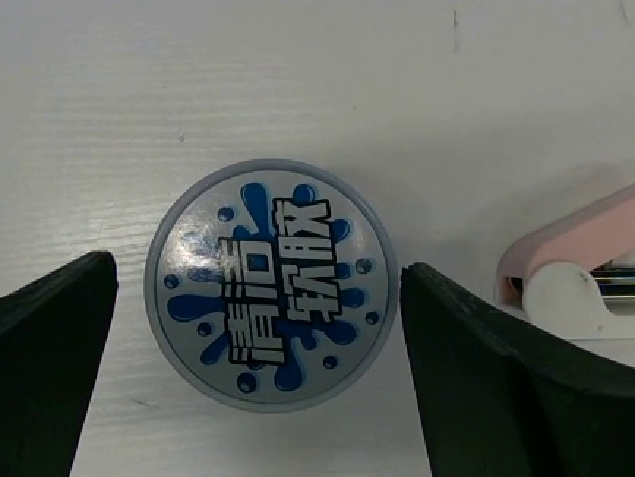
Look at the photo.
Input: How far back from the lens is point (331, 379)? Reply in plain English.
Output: It's roughly 5.7 inches from the lens.
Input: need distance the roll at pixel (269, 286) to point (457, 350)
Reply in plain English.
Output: 2.1 inches or so.
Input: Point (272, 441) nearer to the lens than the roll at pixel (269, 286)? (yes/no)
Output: no
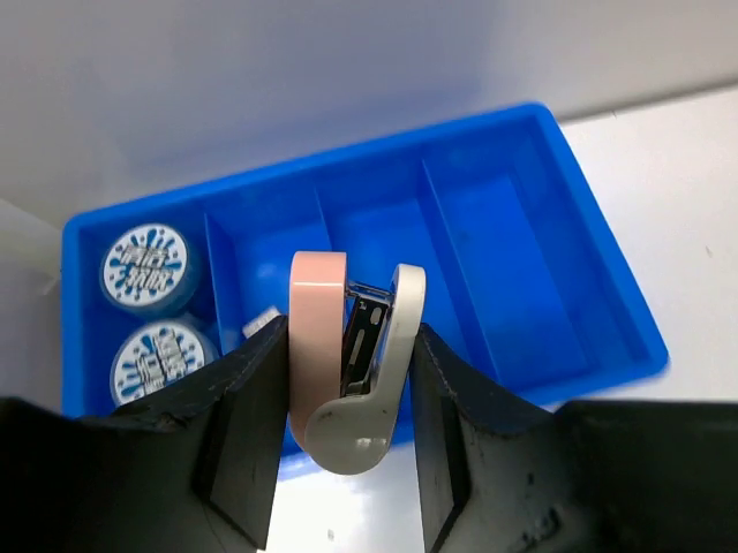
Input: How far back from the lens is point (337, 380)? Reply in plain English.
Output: It's roughly 5.3 inches from the lens.
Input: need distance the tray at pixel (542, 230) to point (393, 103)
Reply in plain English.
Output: 6.0 inches or so.
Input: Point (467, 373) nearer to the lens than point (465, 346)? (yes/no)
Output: yes
